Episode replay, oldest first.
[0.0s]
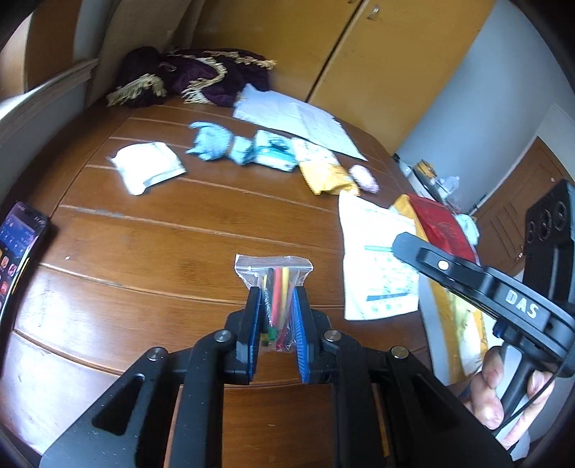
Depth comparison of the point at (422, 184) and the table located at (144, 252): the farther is the point at (422, 184).
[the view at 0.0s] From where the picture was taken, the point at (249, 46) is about 452 millimetres away.
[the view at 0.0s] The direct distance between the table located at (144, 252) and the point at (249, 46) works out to 622 millimetres.
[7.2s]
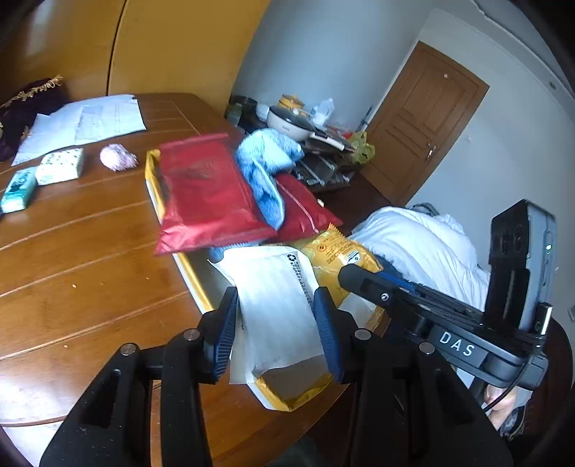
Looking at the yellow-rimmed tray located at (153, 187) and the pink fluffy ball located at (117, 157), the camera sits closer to the yellow-rimmed tray.
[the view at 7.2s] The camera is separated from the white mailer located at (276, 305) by 112 millimetres.
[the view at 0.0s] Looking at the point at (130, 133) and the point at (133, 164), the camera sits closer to the point at (133, 164).
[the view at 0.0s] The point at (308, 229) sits 247 millimetres from the camera.
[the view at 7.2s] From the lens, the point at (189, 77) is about 527 millimetres away.
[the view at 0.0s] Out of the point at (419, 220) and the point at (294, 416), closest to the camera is the point at (294, 416).
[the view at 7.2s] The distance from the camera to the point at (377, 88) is 1936 millimetres.
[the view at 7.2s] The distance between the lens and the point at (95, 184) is 217 millimetres.
